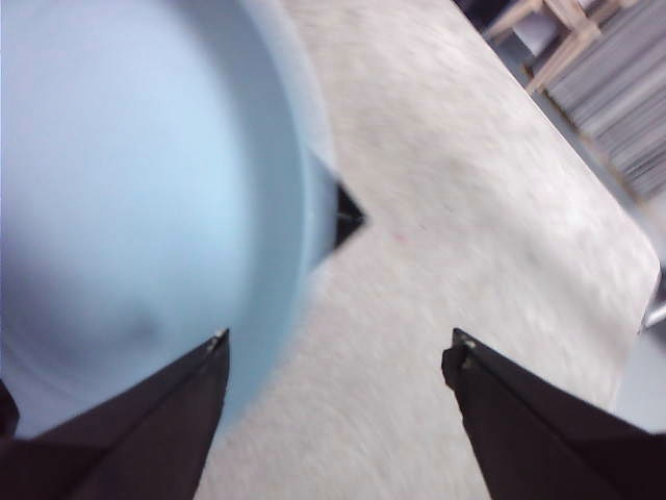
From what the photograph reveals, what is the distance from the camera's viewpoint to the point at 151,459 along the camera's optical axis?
87 millimetres

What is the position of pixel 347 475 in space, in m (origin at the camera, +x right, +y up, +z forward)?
(0.004, -0.136, 0.287)

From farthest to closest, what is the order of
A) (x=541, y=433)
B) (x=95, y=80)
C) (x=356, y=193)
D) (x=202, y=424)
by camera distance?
(x=356, y=193)
(x=95, y=80)
(x=202, y=424)
(x=541, y=433)

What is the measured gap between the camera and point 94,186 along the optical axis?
0.201 m

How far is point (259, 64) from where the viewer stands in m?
0.184

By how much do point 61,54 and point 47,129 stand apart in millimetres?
31

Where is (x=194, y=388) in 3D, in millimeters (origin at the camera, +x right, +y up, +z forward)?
(-32, -30, 104)

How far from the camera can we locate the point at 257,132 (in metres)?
0.192

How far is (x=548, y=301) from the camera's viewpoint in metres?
0.499

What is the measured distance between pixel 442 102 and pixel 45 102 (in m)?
0.489

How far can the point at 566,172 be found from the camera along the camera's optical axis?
2.277ft

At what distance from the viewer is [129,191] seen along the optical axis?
0.663 feet

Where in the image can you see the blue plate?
(136, 188)

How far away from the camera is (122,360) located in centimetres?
20.8

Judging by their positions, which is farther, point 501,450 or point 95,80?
point 95,80

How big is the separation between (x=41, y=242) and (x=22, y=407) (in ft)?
0.228

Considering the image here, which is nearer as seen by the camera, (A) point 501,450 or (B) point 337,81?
(A) point 501,450

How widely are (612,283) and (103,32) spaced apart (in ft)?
1.992
